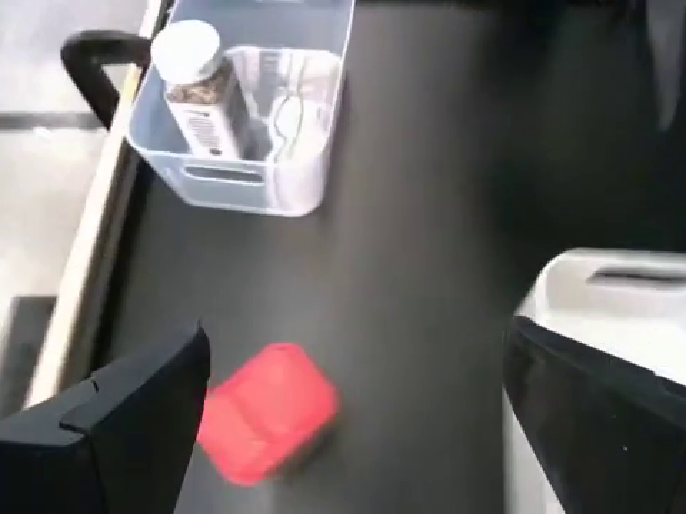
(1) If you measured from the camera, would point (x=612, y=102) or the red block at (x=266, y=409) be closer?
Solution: red block at (x=266, y=409)
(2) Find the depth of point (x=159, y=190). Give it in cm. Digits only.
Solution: 39.9
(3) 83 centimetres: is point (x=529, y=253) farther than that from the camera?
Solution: no
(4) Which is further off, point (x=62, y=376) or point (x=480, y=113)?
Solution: point (x=480, y=113)
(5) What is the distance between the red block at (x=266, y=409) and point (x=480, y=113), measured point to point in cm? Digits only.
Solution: 32.9
